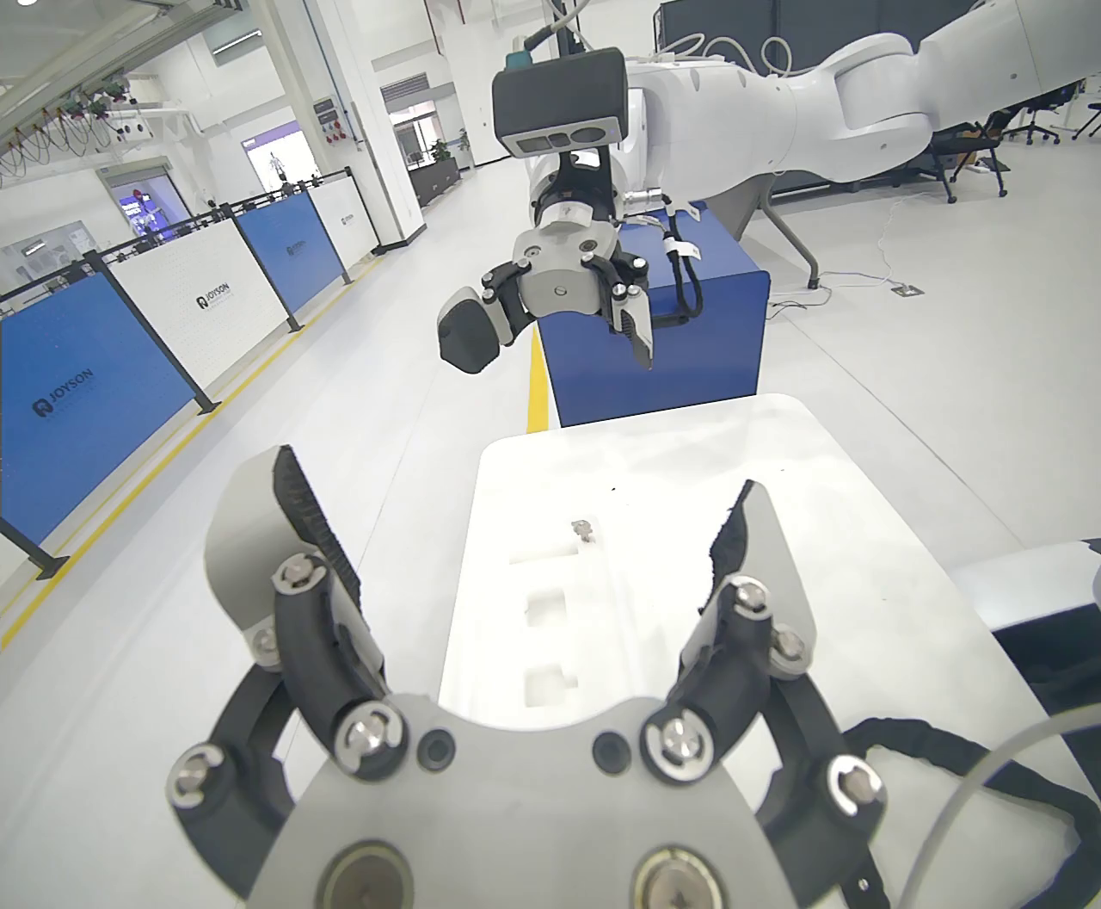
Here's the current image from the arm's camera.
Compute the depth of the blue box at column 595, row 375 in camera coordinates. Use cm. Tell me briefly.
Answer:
Approximately 84 cm.
